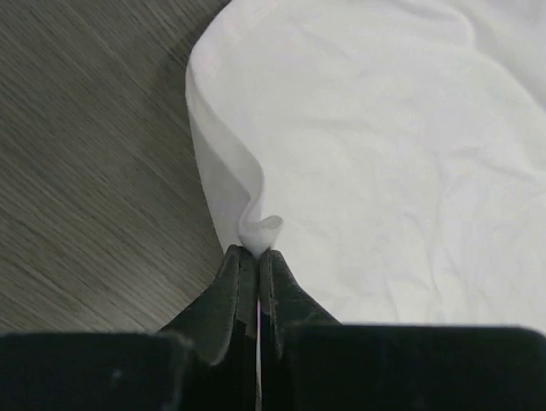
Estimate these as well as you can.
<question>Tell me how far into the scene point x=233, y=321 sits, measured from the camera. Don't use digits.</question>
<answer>Eighty-four millimetres</answer>
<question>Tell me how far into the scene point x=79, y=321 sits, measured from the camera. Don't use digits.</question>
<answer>Two hundred forty-five millimetres</answer>
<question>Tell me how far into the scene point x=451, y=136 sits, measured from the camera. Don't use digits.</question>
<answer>Three hundred sixty-two millimetres</answer>
